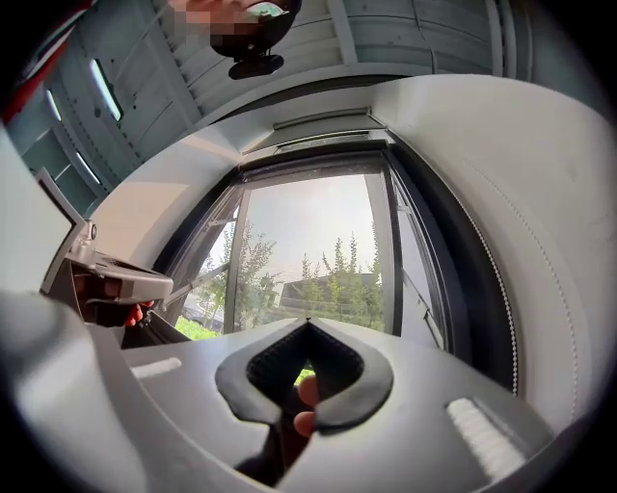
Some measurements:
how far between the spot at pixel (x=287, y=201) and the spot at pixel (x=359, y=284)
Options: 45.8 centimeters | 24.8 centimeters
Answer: 45.8 centimeters
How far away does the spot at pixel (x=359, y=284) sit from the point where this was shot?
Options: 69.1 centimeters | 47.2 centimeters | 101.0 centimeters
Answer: 47.2 centimeters
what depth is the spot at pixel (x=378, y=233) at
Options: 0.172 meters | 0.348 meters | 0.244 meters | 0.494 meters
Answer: 0.494 meters
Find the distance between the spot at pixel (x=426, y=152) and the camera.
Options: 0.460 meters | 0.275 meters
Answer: 0.275 meters
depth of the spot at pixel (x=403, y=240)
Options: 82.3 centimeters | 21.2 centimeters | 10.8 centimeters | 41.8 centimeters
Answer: 41.8 centimeters
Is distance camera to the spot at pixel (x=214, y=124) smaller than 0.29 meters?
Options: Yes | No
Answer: No
